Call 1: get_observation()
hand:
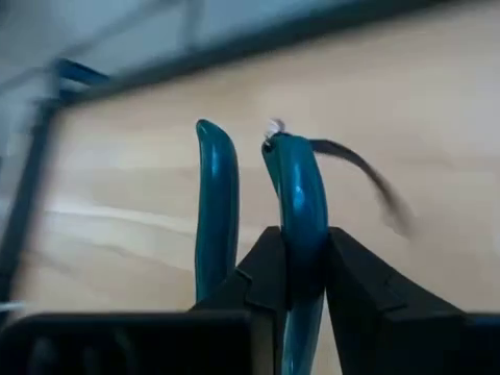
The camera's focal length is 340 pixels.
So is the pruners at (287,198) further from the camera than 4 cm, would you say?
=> yes
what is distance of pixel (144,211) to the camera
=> roughly 36 cm
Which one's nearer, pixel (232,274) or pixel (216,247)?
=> pixel (232,274)
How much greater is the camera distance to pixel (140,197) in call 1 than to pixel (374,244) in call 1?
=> roughly 17 cm
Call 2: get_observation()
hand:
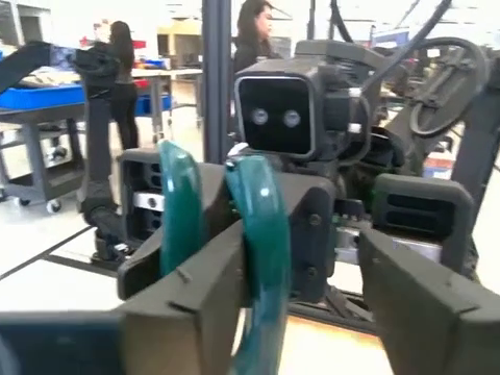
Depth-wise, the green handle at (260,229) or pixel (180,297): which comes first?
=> pixel (180,297)
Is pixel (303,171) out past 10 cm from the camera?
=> yes
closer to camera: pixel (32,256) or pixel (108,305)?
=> pixel (108,305)
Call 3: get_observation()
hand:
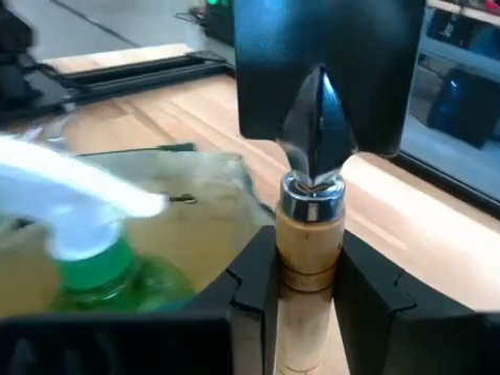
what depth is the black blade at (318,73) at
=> roughly 7 cm
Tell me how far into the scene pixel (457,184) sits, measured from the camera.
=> roughly 46 cm
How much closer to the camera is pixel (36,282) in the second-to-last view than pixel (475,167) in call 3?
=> 39 cm
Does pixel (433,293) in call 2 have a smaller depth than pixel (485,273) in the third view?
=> yes
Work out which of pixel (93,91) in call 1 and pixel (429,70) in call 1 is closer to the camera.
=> pixel (429,70) in call 1
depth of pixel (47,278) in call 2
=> roughly 202 cm
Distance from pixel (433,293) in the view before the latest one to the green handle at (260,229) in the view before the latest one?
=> roughly 5 cm
